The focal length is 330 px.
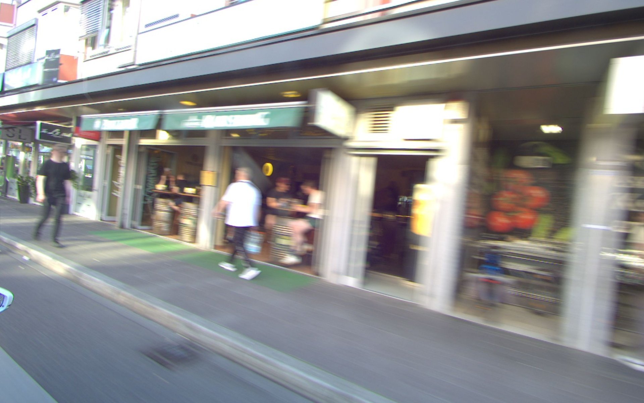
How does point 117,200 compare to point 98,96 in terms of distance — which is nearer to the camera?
point 98,96

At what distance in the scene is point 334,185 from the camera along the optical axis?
565 cm

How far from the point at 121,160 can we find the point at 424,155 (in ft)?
31.2

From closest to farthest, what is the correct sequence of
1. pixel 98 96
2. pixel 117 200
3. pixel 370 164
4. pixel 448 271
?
1. pixel 448 271
2. pixel 370 164
3. pixel 98 96
4. pixel 117 200

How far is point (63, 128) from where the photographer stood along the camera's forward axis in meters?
10.3

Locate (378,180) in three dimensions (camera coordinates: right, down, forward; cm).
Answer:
(245, -126, 1468)

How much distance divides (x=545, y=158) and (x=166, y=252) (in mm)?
7849

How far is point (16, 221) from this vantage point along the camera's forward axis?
861 cm

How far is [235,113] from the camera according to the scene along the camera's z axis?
514cm

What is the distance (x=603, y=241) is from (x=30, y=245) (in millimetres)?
9061

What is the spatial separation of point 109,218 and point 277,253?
6.63 m

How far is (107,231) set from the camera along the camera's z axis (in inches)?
336

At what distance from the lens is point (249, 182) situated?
219 inches

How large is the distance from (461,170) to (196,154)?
10.5 metres

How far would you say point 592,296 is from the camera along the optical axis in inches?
148

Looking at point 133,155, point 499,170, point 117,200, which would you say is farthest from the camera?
point 117,200

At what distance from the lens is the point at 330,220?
5696mm

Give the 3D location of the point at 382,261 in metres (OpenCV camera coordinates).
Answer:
(1.39, 1.16, 7.82)

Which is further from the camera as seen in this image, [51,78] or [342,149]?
[51,78]

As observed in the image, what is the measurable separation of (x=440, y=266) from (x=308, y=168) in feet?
41.4

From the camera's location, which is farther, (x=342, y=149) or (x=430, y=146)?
(x=342, y=149)

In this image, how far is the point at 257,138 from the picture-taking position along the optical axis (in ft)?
21.8

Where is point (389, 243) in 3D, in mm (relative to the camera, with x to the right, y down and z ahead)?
(1751, 855, 8809)
